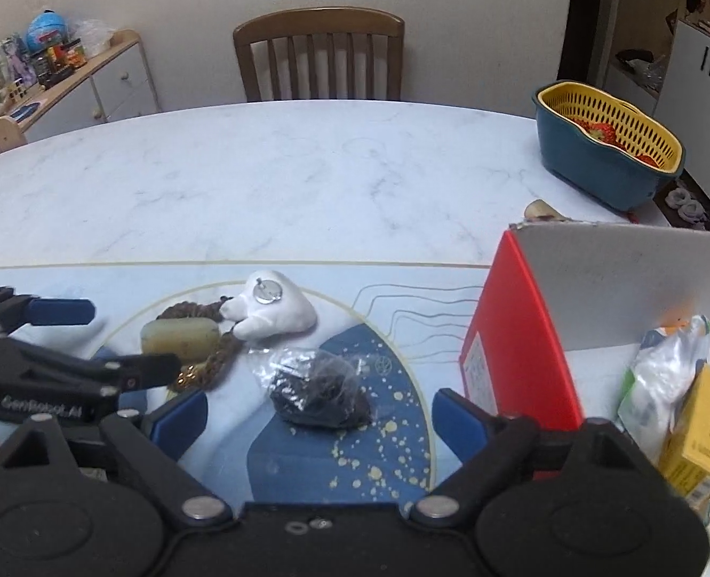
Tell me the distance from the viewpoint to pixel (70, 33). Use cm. 77.2 cm
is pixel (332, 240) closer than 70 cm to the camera yep
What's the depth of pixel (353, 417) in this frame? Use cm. 21.0 cm
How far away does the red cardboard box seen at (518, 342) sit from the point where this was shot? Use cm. 15.5 cm
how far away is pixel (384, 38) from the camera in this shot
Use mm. 932 mm
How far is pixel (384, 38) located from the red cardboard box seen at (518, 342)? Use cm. 105.0 cm
